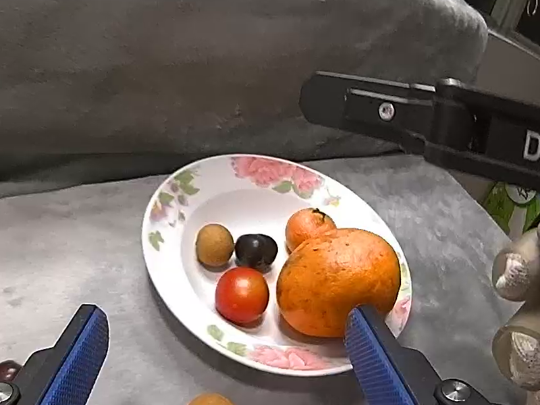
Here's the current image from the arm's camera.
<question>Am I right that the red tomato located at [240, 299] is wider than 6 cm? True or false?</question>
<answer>False.</answer>
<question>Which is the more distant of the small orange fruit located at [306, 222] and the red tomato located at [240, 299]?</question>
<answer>The small orange fruit.</answer>
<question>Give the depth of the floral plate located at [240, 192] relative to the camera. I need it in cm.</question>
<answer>About 30.1 cm.</answer>
